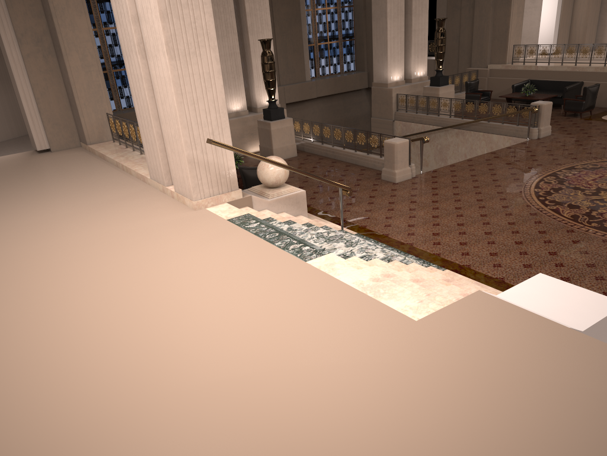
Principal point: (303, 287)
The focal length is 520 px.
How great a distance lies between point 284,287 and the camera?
4.91 meters

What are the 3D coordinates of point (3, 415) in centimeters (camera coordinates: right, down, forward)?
(-205, 87, 358)

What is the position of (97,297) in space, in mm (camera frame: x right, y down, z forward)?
(-1999, 88, 5068)

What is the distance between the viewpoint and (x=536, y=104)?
506 inches

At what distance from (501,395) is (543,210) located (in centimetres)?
638

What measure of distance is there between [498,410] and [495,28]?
18.6 m

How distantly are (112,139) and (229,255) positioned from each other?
7.28 meters

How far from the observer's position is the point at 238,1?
43.5 ft

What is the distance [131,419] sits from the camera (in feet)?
11.3

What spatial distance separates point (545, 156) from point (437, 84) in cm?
548

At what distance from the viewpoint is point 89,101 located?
11.2 metres

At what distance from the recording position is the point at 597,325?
14.0ft

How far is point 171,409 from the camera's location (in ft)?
11.4

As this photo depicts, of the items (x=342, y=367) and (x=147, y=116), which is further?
(x=147, y=116)

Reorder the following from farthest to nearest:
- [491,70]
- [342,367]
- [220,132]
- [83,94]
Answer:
[491,70] > [83,94] > [220,132] > [342,367]

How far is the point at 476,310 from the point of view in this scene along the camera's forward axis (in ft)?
14.0

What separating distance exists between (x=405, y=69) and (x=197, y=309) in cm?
1495

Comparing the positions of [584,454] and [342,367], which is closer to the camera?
[584,454]

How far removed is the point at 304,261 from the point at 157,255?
1.73m

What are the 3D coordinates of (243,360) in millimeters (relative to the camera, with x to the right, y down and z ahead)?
(-452, 540, 3919)

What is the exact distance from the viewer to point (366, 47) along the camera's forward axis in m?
23.5

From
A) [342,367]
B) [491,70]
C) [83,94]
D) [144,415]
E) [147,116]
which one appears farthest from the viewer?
[491,70]
